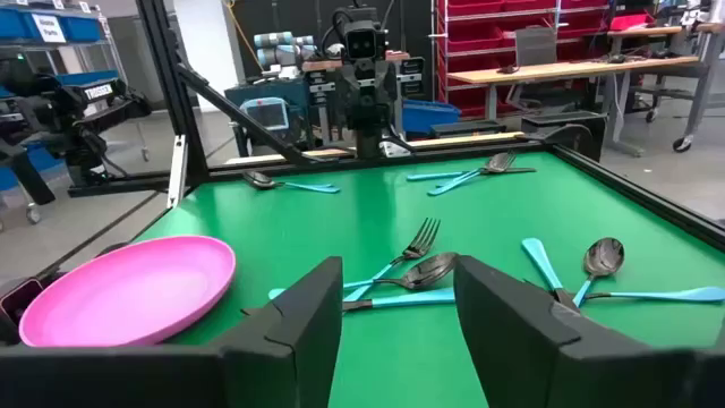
[request] Along the approach vector, what's the offset from the TCP to the pink plate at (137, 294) in m? Roughly is fine.
[reply] About 0.24 m along the axis.
[request] Along the approach vector, what's the offset from the TCP to the blue handle at (532, 244) in m? Roughly is fine.
[reply] About 0.28 m along the axis.
[request] Along the approach vector, what's the offset from the TCP to the small spoon at (605, 253) in m? Roughly is fine.
[reply] About 0.24 m along the axis.
[request] Along the approach vector, what's the offset from the TCP to the fork at (416, 249) in m? Roughly is fine.
[reply] About 0.30 m along the axis.
[request] gripper to the fork at (416, 249): go left or go right?
[reply] I'm going with right.
